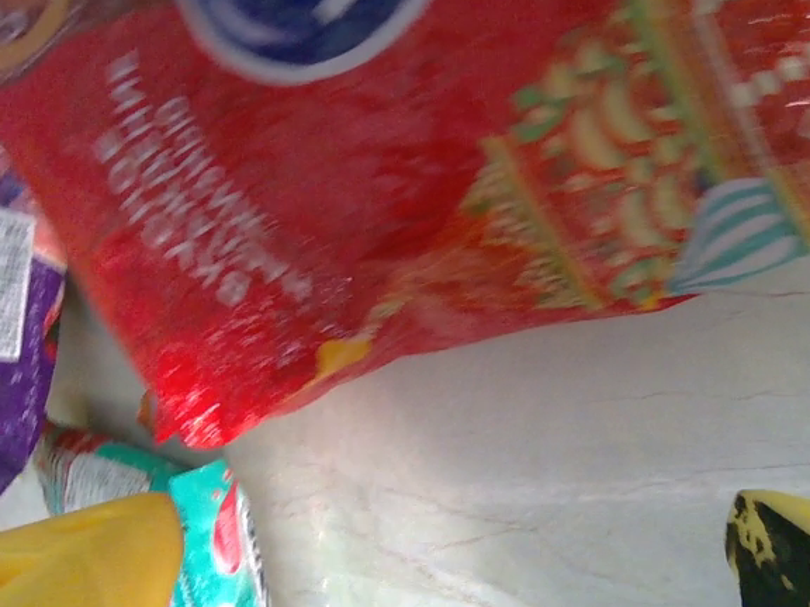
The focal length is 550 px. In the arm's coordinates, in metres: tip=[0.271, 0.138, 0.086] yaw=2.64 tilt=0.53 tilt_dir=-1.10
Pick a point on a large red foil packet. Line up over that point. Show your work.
Large red foil packet: at (422, 156)
Going straight down, the gripper lands at: (563, 393)
Gap right in the picture ≈ -0.014 m
Gap up in the picture ≈ 0.062 m
Picture right, in the arm's axes = (cos(yaw), sin(yaw)) = (cos(2.64), sin(2.64)) = (-0.877, 0.481)
Picture up, in the arm's axes = (-sin(yaw), cos(yaw)) = (-0.481, -0.877)
Move = gap right · picture right + gap up · picture up = -0.014 · (-0.877, 0.481) + 0.062 · (-0.481, -0.877) = (-0.018, -0.061) m
Goal = tip + move = (0.271, 0.138) + (-0.018, -0.061) = (0.253, 0.077) m
Distance to move = √((-0.018)² + (-0.061)²) = 0.064 m
Already lined up (within 0.02 m)? 0.064 ≥ 0.02, so no
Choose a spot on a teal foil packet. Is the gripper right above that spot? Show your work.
Teal foil packet: at (225, 564)
Going straight down, the gripper lands at: (563, 393)
Gap right in the picture ≈ -0.112 m
Gap up in the picture ≈ -0.070 m
Picture right, in the arm's axes = (cos(yaw), sin(yaw)) = (cos(2.64), sin(2.64)) = (-0.877, 0.481)
Picture up, in the arm's axes = (-sin(yaw), cos(yaw)) = (-0.481, -0.877)
Move = gap right · picture right + gap up · picture up = -0.112 · (-0.877, 0.481) + (-0.070) · (-0.481, -0.877) = (0.132, 0.008) m
Goal = tip + move = (0.271, 0.138) + (0.132, 0.008) = (0.403, 0.146) m
Distance to move = √(0.132² + 0.008²) = 0.132 m
Lined up (within 0.02 m)? 0.132 ≥ 0.02, so no
